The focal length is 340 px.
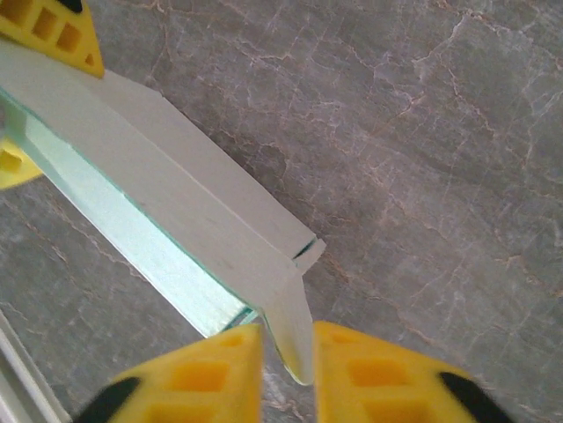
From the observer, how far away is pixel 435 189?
20.7cm

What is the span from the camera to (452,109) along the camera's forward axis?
0.21 m

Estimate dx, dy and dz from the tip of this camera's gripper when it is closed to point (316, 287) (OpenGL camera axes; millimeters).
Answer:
(19, -15, -125)

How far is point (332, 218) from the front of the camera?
218 mm

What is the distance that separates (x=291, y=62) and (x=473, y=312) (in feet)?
0.63

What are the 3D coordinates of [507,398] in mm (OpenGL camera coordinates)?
(128, -110, -197)

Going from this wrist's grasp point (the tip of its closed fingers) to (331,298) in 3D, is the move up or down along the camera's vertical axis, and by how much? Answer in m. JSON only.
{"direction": "down", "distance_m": 0.021}

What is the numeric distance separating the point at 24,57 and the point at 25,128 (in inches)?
1.23

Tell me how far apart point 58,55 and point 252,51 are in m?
0.12

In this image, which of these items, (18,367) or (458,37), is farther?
(18,367)

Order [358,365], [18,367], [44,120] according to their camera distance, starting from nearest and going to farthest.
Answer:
1. [358,365]
2. [44,120]
3. [18,367]

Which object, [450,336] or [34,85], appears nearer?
[34,85]

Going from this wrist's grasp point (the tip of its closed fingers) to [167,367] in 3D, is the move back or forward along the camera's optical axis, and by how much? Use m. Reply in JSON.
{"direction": "back", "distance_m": 0.025}

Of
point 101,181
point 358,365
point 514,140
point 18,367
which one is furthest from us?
point 18,367

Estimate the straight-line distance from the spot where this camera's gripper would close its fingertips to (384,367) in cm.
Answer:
3.0

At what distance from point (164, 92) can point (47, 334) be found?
0.20 metres

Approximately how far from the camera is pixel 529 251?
197 mm

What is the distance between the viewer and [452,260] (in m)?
0.20

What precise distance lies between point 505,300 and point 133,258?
7.91 inches

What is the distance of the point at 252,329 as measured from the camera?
8.5 centimetres

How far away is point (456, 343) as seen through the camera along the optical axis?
0.20 meters

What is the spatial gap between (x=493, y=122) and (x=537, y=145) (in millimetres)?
28

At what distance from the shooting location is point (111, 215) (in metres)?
0.13

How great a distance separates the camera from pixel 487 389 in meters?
0.20

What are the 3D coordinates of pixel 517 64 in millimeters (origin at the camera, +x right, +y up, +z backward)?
(137, 85, -201)

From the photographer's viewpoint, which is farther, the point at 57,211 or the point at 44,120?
the point at 57,211

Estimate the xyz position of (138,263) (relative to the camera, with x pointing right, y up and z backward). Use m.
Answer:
(-0.055, -0.020, -0.129)
